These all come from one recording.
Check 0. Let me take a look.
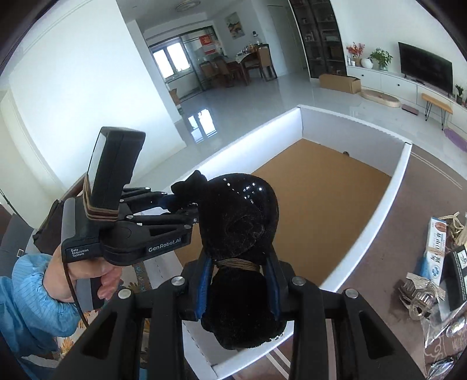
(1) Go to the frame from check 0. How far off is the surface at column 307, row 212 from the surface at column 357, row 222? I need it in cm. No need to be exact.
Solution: Roughly 9 cm.
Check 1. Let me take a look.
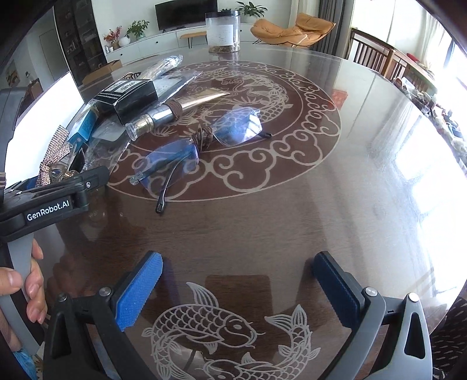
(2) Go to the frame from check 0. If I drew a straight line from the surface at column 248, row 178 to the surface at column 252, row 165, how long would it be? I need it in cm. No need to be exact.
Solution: Around 30 cm, point to point.
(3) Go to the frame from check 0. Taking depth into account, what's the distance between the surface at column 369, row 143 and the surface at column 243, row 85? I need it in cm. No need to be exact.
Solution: It's about 413 cm.
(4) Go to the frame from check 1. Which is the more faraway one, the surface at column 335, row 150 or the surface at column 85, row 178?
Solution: The surface at column 335, row 150 is further away.
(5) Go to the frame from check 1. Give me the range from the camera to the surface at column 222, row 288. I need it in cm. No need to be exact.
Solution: The surface at column 222, row 288 sits about 11 cm away.
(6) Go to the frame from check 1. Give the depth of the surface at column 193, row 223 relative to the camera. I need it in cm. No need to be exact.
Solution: Close to 13 cm.
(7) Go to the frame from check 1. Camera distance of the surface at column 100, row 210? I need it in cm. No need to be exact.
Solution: 13 cm.
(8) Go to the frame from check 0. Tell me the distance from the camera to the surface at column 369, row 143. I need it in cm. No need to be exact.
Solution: Around 29 cm.
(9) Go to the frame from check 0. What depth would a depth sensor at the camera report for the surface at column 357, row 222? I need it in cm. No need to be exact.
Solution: Looks like 26 cm.
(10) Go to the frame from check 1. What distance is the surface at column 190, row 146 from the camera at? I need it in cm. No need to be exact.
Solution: Depth: 14 cm.
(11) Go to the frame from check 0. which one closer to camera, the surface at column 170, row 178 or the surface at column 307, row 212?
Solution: Closer: the surface at column 307, row 212
